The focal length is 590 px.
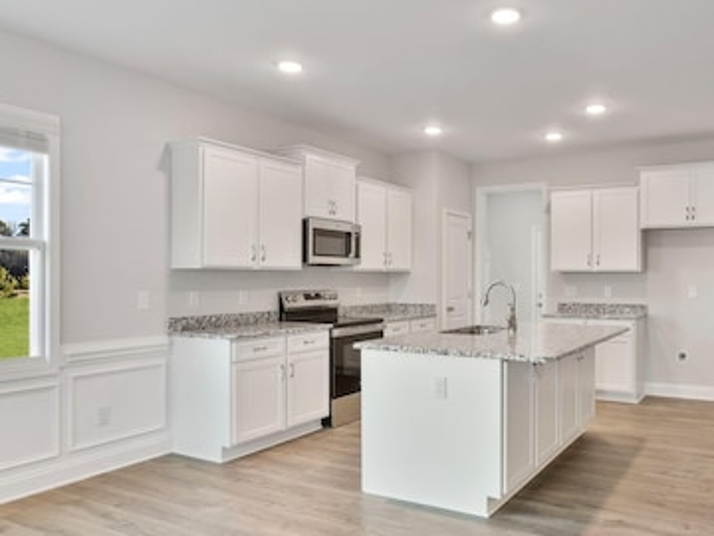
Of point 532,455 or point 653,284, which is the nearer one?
point 532,455

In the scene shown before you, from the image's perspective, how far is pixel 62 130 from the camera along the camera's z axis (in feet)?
13.5

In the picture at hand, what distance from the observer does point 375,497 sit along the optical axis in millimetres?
3473

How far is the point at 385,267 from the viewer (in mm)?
6334

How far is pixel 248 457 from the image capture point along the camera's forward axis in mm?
4434

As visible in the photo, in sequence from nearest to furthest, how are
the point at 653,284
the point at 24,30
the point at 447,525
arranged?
the point at 447,525, the point at 24,30, the point at 653,284

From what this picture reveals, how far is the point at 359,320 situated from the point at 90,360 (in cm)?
228

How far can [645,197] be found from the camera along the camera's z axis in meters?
5.65

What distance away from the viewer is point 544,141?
19.6 feet

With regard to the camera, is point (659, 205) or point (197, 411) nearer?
point (197, 411)

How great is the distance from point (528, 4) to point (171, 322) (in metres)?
3.30

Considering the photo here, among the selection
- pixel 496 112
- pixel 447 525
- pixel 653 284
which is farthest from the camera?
pixel 653 284

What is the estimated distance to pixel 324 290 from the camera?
19.4 ft

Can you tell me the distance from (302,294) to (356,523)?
279 centimetres

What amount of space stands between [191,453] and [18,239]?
5.91ft

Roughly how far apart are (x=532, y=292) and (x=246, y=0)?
18.6 feet

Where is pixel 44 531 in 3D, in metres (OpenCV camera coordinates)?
(-1.55, 1.34, 3.31)

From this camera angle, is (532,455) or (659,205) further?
(659,205)

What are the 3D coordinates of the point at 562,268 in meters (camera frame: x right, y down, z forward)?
(2.25, 0.01, 6.20)

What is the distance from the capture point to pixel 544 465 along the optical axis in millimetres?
3479

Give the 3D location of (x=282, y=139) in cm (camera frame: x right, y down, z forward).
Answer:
(-63, -116, 561)

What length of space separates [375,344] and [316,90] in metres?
2.21

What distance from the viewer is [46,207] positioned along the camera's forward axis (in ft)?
13.2
